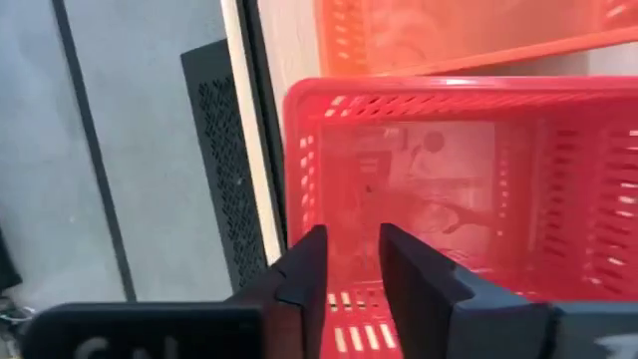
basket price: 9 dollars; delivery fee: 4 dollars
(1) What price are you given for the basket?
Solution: The basket's price is 9 dollars.
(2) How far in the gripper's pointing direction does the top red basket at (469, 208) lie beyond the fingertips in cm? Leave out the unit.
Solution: 8.5
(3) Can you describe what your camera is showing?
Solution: My dark gripper fingers are over an empty-looking red plastic basket, with an orange one beside it and a grey surface with a dark perforated strip to the left.
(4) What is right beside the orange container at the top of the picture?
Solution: A red plastic basket is right next to it.
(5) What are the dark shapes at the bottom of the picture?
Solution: They are the fingers of my gripper.
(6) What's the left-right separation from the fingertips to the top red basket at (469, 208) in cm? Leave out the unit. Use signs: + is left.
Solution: -8.0
